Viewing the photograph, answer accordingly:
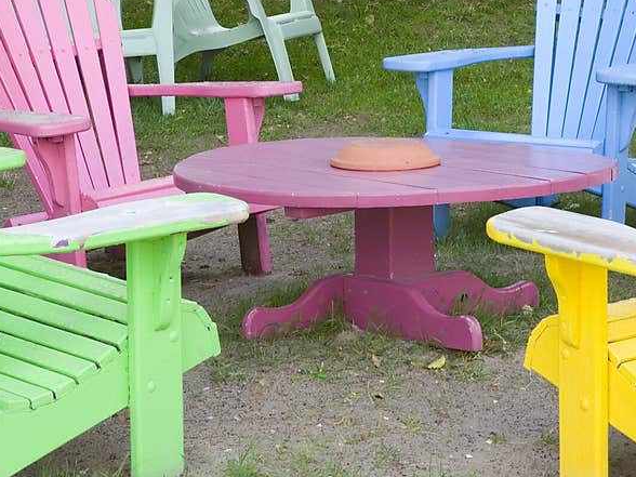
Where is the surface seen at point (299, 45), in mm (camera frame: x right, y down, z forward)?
(-115, -1174, 7428)

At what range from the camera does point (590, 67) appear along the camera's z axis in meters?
4.18

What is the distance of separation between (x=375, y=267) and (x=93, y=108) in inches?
45.3

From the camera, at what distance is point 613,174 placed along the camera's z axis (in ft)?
9.69

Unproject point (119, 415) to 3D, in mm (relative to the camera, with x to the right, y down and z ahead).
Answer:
(-442, 396, 2717)

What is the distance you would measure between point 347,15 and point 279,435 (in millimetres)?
5433

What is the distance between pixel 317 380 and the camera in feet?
9.55

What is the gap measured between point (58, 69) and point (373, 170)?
130cm

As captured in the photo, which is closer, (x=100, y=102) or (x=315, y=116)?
(x=100, y=102)

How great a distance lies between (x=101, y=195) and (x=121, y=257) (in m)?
0.72

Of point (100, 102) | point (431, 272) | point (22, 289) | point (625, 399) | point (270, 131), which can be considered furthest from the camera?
point (270, 131)

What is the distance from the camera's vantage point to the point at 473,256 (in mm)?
3927

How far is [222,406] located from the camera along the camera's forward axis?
2.78 m

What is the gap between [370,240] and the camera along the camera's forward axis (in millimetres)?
3237

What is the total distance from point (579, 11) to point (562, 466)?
242 cm

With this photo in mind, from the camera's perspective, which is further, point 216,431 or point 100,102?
point 100,102

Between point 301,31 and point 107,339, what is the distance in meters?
4.60

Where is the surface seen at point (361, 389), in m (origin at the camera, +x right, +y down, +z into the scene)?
(0.10, 0.36, 2.85)

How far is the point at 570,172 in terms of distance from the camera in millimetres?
2882

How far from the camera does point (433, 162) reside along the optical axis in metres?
3.06

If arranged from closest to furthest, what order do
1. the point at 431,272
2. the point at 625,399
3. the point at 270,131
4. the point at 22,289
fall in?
1. the point at 625,399
2. the point at 22,289
3. the point at 431,272
4. the point at 270,131

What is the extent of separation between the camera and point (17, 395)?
6.70 feet

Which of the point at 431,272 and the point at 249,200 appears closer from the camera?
the point at 249,200
